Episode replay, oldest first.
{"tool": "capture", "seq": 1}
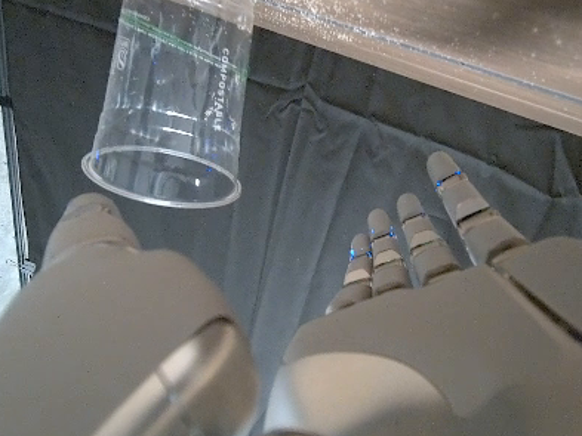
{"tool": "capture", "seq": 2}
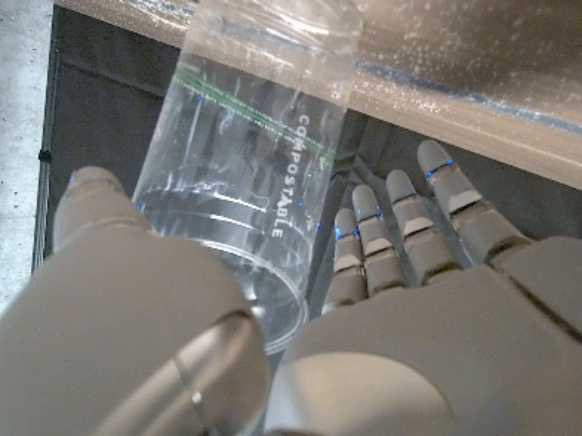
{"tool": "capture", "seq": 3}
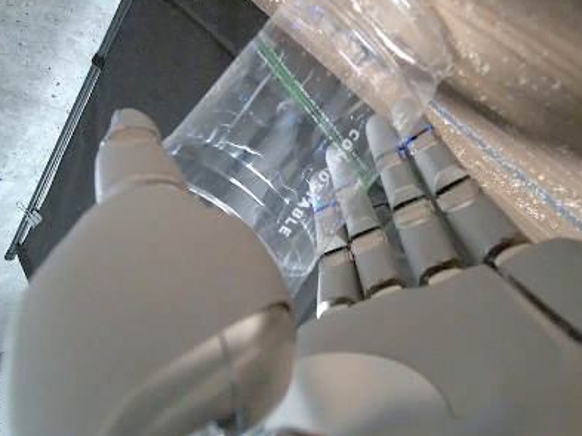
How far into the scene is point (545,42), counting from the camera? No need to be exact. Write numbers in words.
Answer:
seven centimetres
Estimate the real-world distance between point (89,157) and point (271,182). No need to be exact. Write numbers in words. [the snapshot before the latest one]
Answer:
eighty-five centimetres
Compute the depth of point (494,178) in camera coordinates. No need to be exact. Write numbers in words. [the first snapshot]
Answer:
forty-five centimetres
